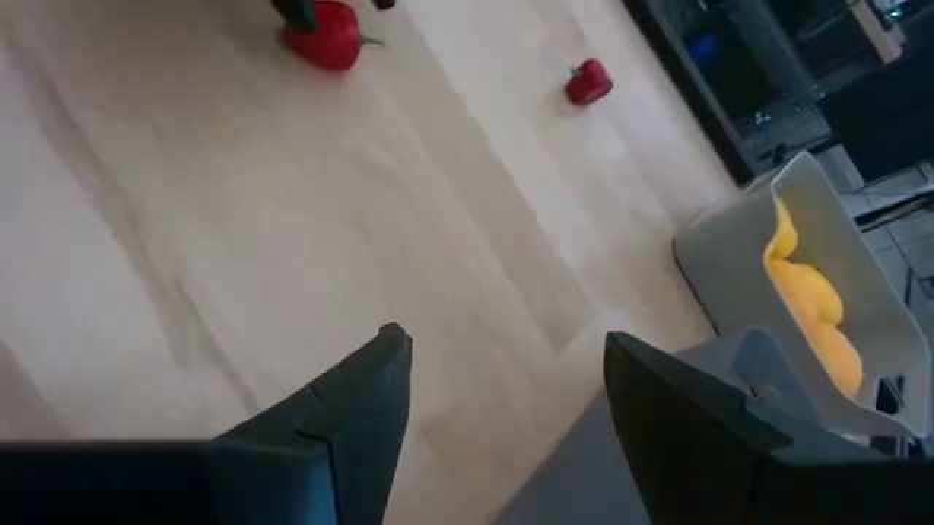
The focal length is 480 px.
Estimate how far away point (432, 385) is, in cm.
20.9
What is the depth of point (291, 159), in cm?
21.0
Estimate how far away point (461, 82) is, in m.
0.294
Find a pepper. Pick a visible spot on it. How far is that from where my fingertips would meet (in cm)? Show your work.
Where the fingertips would meet: pixel (516, 345), depth ≈ 10.9 cm
Pepper: pixel (588, 86), depth ≈ 35.1 cm
Forward = object depth - fingertip depth = 35.1 - 10.9 = 24.2 cm
Right of the fingertips ≈ 7.7 cm
Down from the fingertips ≈ -15.0 cm
Total distance = sqrt(forward^2 + right^2 + down^2) = sqrt(24.2^2 + 7.7^2 + (-15.0)^2) = 29.5 cm
